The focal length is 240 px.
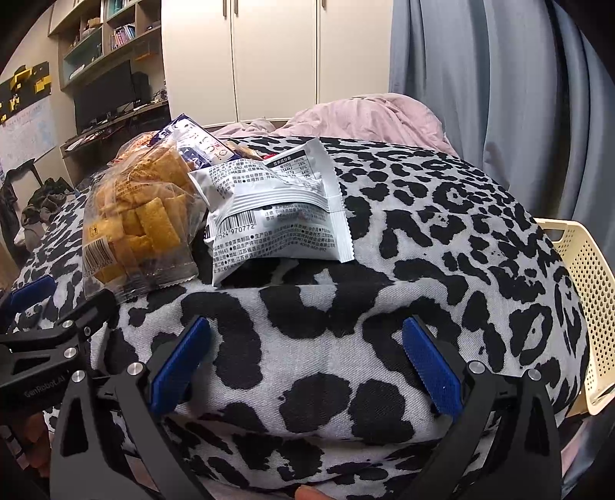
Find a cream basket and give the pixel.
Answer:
(584, 292)

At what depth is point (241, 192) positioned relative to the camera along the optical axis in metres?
0.12

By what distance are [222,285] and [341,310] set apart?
0.07 metres

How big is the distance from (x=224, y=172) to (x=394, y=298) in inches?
4.56

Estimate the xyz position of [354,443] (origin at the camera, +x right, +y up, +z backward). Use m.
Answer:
(0.023, -0.089, -0.082)

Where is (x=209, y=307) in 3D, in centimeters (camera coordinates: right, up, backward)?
(-5.0, -2.9, -11.4)

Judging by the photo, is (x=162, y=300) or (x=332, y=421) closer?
(x=332, y=421)

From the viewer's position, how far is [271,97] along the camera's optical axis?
1.07 meters

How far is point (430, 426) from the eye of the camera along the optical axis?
73mm

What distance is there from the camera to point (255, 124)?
1.01 meters

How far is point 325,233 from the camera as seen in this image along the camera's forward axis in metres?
0.14

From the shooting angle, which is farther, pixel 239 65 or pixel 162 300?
pixel 239 65

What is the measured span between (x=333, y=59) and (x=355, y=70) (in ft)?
0.42

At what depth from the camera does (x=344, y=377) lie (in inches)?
3.81

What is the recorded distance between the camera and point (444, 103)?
658mm

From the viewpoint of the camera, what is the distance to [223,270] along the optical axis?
12.2 cm

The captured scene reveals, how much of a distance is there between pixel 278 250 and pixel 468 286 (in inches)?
4.65

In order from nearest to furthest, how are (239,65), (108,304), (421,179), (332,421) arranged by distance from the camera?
(332,421) < (108,304) < (421,179) < (239,65)

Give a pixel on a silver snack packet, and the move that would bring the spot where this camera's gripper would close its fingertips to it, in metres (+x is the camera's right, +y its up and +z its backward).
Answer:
[277, 215], offset (-0.016, 0.056, 0.008)
